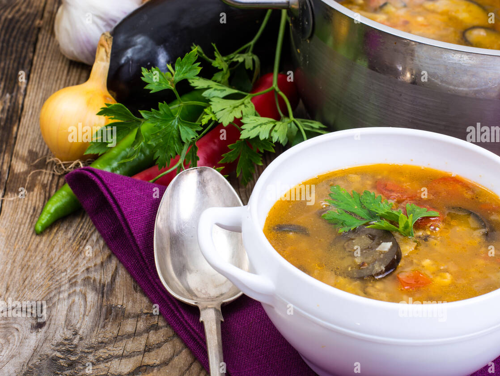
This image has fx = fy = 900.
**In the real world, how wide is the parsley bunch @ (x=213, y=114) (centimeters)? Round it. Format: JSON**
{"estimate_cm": 10}

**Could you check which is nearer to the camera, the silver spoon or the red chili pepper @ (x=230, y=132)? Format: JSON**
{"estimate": "silver spoon"}

